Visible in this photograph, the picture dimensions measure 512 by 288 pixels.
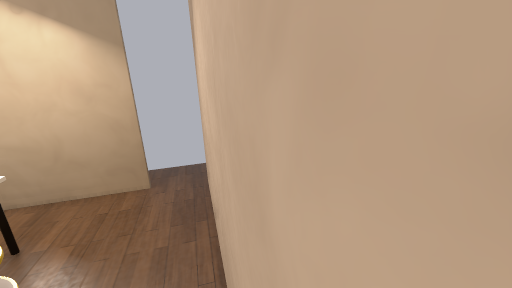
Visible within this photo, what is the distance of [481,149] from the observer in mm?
75

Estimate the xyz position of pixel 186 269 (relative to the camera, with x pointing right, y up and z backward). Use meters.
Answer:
(-0.547, -0.988, -1.857)

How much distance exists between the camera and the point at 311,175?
0.192 metres

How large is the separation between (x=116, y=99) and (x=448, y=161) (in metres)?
3.282

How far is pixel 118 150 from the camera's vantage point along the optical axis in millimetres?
2979

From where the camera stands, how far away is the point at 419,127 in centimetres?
9.4

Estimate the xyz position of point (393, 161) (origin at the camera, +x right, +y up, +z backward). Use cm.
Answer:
(6.4, -0.8, -10.9)

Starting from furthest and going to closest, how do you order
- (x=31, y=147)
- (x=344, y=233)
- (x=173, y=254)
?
(x=31, y=147)
(x=173, y=254)
(x=344, y=233)

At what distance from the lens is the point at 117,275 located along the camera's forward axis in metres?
1.829

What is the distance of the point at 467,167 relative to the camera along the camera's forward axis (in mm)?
79

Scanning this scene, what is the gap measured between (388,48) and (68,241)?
2.978 m

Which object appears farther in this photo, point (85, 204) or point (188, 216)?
point (85, 204)

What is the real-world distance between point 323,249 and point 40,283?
252.0cm

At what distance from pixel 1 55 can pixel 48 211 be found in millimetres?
1748

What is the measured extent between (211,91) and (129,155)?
2.481 metres

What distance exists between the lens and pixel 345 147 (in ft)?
0.470

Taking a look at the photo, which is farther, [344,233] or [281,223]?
[281,223]

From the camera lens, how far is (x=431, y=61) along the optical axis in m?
0.087

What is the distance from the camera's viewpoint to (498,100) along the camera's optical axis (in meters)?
0.069

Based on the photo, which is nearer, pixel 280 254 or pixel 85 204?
pixel 280 254

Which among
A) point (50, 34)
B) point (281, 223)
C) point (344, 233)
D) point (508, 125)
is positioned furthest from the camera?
point (50, 34)

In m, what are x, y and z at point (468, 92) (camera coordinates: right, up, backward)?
(0.069, 0.017, -0.076)

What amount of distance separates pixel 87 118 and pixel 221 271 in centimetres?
236.2
